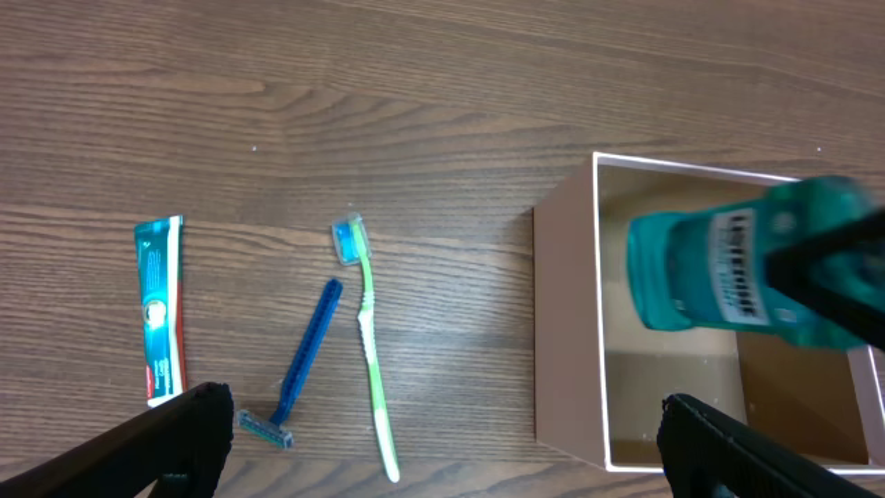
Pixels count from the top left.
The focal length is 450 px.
The left/right gap between the gripper fingers and the toothpaste tube measures 19.8 cm to the left.
In the left-right direction, the green toothbrush is displaced from the claw by 7.0 cm to the left.
In the gripper's forward direction, the gap from the tips to the green toothbrush measures 23.4 cm.
